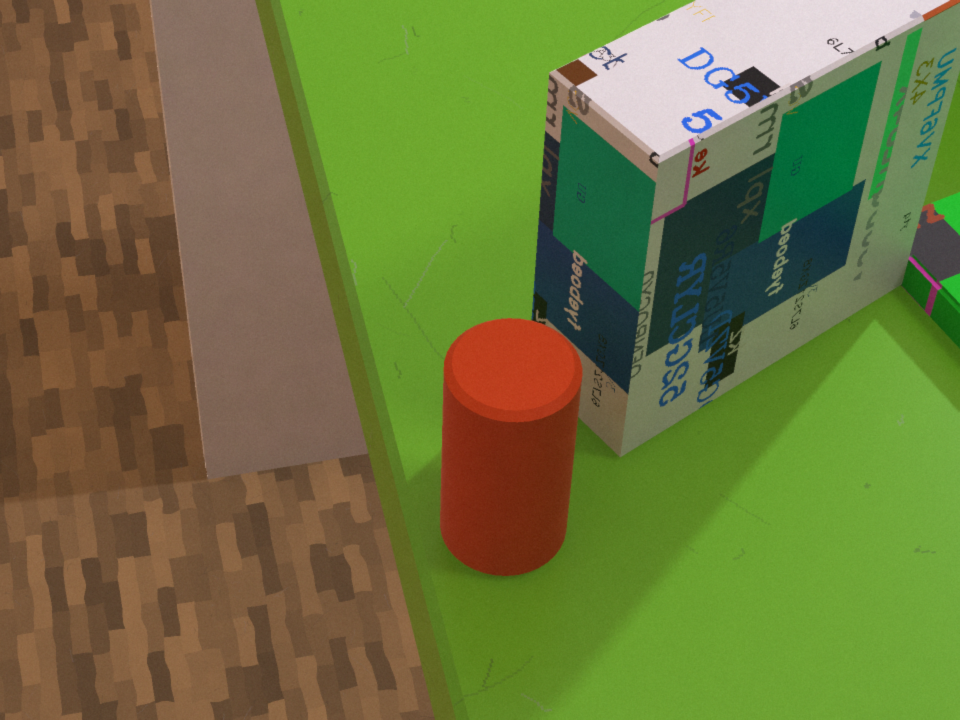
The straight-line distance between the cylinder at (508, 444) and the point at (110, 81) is 124 cm.
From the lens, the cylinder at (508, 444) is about 34 cm away.
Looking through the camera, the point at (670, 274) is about 36 cm away.
